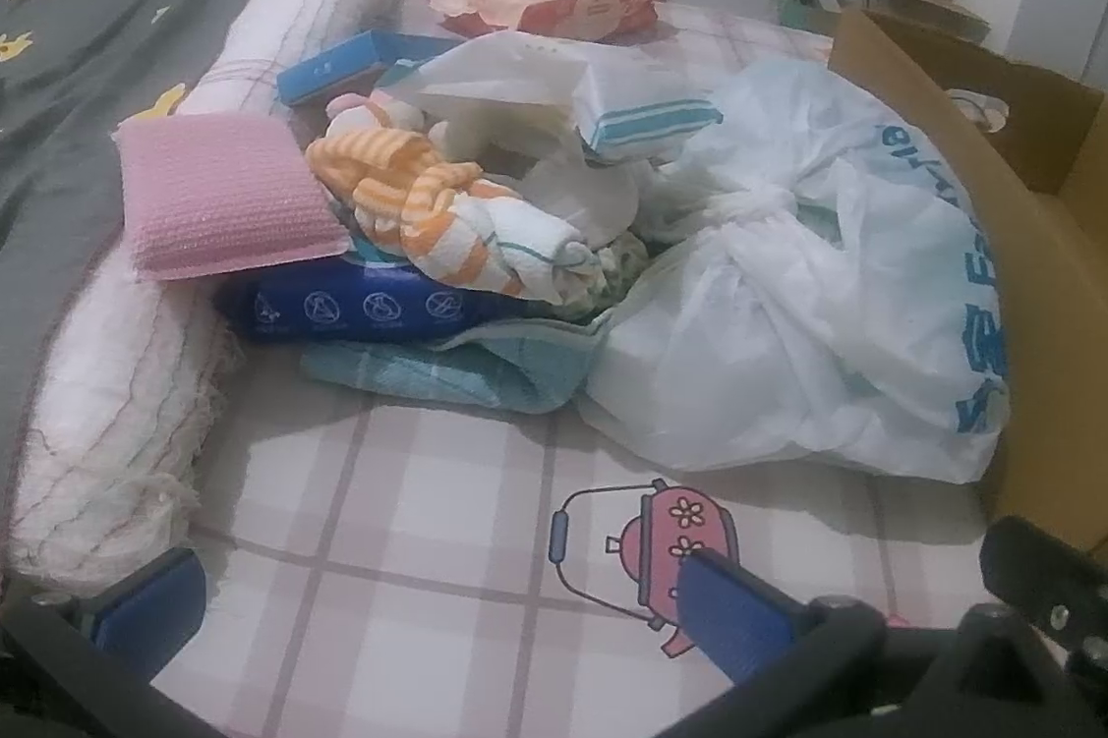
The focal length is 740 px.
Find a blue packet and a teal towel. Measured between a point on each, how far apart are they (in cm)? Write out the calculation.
Blue packet: at (357, 303), depth ≈ 29.4 cm
Teal towel: at (444, 377), depth ≈ 30.4 cm
Offset in the image plane ≈ 4.6 cm
Depth offset = 30.4 - 29.4 = 1.0 cm
Distance = √(offset in the image plane² + depth offset²) = √(4.6² + 1.0²) = 4.7 cm
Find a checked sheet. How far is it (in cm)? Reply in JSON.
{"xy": [394, 530], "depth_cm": 27.4}
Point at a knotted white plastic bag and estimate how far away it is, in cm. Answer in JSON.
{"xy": [809, 295], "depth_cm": 24.7}
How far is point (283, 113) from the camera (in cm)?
38.5
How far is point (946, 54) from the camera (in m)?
0.410
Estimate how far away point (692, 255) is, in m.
0.289
